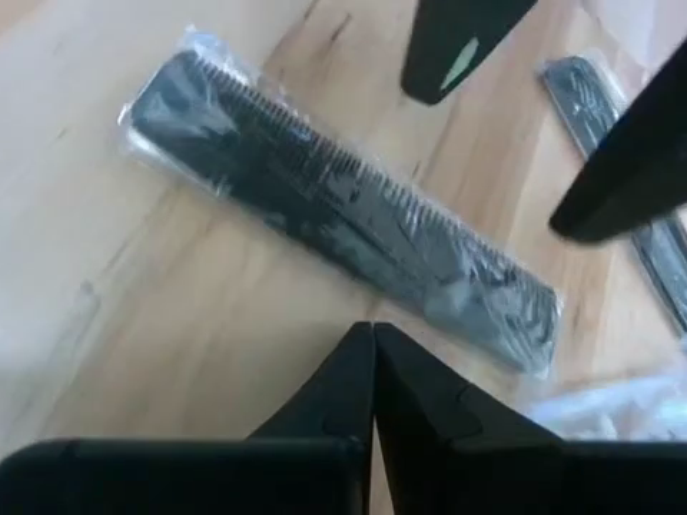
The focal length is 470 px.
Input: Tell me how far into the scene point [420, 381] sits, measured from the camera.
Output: 7.4 centimeters.
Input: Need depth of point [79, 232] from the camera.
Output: 8.6 centimeters.
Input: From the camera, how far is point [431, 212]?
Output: 11.9 centimeters.
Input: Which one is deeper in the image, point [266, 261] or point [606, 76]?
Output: Point [606, 76].
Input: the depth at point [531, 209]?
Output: 14.0 centimeters.
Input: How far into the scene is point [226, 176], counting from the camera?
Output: 9.8 centimeters.
